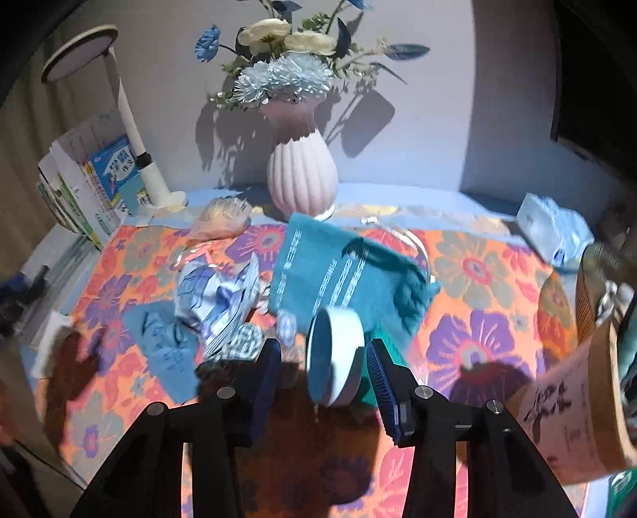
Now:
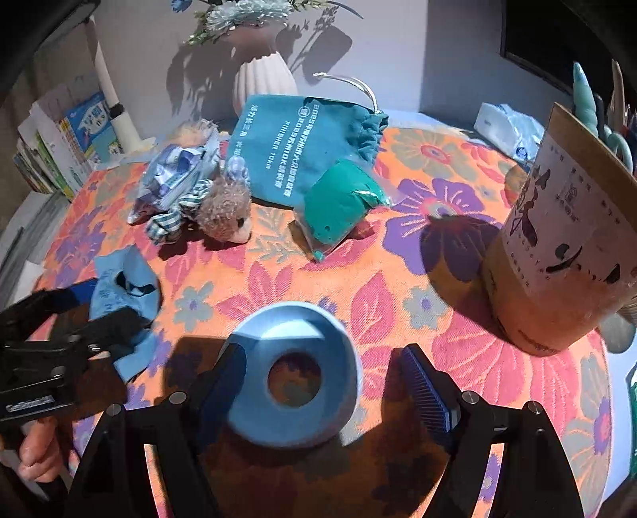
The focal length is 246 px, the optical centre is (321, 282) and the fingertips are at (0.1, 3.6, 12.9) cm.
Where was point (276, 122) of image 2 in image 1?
[321, 259]
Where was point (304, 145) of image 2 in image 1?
[351, 297]
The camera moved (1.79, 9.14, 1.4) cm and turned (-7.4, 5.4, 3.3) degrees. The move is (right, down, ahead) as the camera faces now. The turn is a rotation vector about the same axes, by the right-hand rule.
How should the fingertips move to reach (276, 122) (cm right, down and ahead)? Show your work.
In image 1: (321, 259)
Lens distortion: too large to triangulate
Depth by eye ≈ 16.8 cm
Right of the camera ≈ -3.7 cm
Down from the camera ≈ -13.1 cm
Offset = (right, down, depth) - fingertips = (-3.7, -13.1, 16.8) - (0.1, 3.6, 12.9) = (-3.8, -16.7, 3.9) cm
Is that point where the fingertips would close? no
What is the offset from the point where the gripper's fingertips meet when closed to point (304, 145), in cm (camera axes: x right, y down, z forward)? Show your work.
In image 1: (351, 297)
Lens distortion: too large to triangulate
Depth by eye ≈ 16.6 cm
Right of the camera ≈ -1.3 cm
Down from the camera ≈ -10.4 cm
Offset = (right, down, depth) - fingertips = (-1.3, -10.4, 16.6) - (0.1, 3.6, 12.9) = (-1.4, -14.0, 3.7) cm
Is that point where the fingertips would close? no
